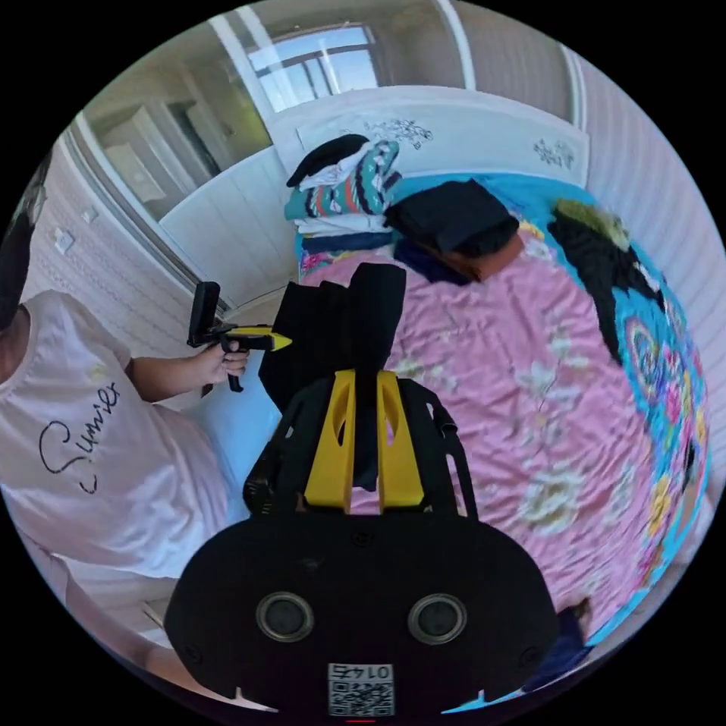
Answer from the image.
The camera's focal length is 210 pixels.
Query: Range to the spot at 209,272? Tell me briefly.
Result: That's 52.3 inches.
Query: Is the spot at 240,321 more remote from the camera than the spot at 224,447?
Result: yes
Query: Depth to the spot at 458,325, please. Tell me briefly.
Result: Somewhere near 19.9 inches.
Query: What is the distance between the camera and the spot at 545,347? Tell me briefly.
Result: Roughly 16.4 inches from the viewpoint.
